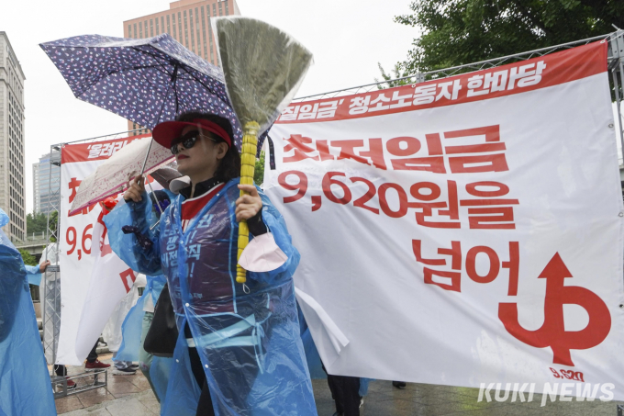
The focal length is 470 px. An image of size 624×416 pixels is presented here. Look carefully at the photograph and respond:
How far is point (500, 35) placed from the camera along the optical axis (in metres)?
7.33

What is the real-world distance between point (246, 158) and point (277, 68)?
0.44 metres

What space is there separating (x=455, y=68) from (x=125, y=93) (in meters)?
1.99

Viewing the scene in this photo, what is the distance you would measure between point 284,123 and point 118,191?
141cm

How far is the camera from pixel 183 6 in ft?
93.5

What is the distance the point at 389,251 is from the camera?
305cm

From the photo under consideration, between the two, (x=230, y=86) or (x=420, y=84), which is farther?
(x=420, y=84)

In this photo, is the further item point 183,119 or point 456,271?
point 456,271

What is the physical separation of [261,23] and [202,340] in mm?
1289

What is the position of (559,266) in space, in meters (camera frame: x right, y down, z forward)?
(1.39, 0.33, 2.66)

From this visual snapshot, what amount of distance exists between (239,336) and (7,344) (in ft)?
5.97

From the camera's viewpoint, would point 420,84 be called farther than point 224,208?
Yes

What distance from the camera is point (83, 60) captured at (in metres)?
2.38

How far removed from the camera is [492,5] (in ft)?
23.6

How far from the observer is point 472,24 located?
714 cm

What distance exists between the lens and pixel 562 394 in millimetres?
2551

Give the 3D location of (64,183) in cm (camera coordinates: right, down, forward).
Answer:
(-277, -28, 531)

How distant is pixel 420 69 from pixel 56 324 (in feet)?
23.8

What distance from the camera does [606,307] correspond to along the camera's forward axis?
2.55 meters

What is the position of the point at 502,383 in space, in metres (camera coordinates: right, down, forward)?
(1.08, 1.00, 2.69)

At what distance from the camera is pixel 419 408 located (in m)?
4.04

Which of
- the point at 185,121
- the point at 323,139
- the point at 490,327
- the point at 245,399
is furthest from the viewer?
the point at 323,139

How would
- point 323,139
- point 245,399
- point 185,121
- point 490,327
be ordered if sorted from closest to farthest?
point 245,399 < point 185,121 < point 490,327 < point 323,139
